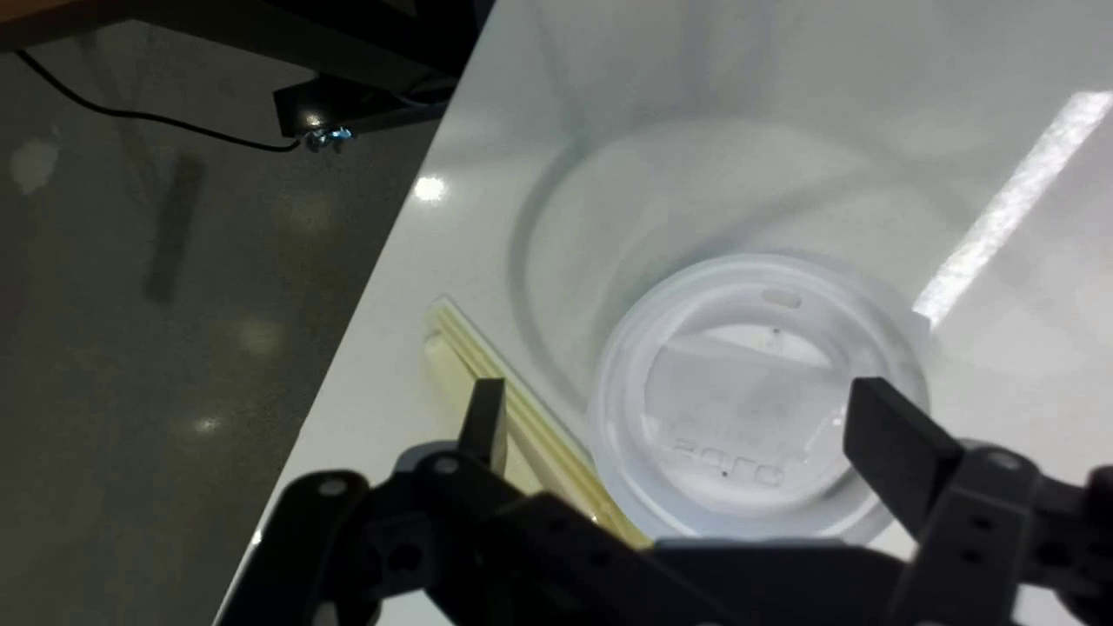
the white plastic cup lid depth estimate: 0.20 metres
